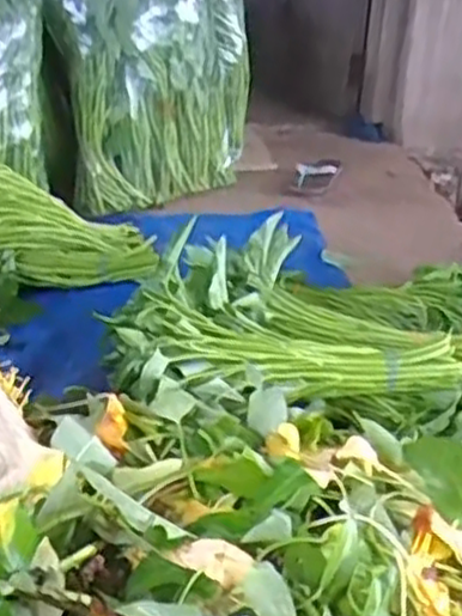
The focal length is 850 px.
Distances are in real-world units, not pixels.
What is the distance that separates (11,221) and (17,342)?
25.5 cm

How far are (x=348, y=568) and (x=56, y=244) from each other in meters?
1.00

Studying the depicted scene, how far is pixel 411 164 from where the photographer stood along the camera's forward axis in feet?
7.50

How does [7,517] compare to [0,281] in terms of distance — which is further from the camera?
[0,281]

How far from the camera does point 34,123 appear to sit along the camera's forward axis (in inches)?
67.60

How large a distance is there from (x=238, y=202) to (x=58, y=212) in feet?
1.89

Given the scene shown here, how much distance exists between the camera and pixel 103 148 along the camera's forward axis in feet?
6.01

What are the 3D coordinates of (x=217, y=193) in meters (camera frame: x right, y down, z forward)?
(-0.034, -0.276, 2.079)

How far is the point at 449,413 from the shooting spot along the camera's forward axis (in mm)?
1204

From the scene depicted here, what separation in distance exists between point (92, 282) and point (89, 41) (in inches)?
19.51

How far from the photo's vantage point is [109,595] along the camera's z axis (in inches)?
30.81

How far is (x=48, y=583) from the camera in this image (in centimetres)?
73.5

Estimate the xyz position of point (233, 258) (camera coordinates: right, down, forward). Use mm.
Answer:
(4, -79, 1394)

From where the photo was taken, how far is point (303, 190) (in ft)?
6.77

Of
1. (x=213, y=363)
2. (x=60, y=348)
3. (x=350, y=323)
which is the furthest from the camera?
(x=60, y=348)

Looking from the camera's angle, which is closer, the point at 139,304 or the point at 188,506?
the point at 188,506

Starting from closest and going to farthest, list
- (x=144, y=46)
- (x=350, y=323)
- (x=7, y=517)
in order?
(x=7, y=517) < (x=350, y=323) < (x=144, y=46)

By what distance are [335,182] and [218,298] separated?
98.2 cm

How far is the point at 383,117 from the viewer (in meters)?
2.31

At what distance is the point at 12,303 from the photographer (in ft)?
4.90

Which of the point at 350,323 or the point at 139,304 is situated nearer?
the point at 139,304

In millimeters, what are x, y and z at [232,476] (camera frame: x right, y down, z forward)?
(2, 183, 917)

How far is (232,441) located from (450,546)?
0.26 meters
